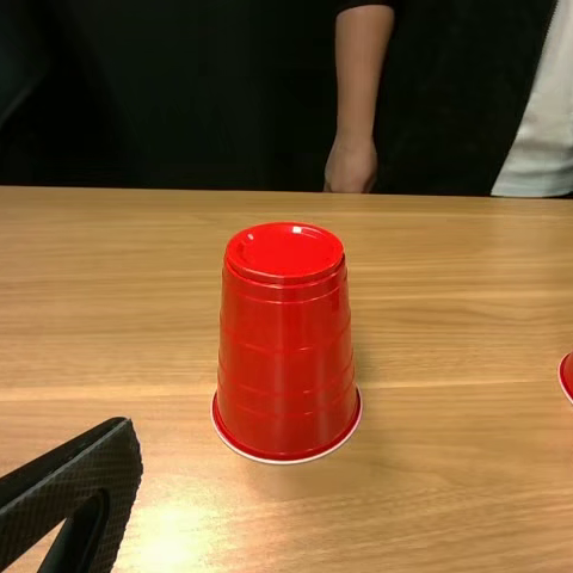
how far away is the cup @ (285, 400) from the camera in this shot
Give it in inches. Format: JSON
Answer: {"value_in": 9.8}
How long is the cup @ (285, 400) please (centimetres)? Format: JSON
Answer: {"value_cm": 13.6}
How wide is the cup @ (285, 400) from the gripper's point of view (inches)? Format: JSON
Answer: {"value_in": 2.8}
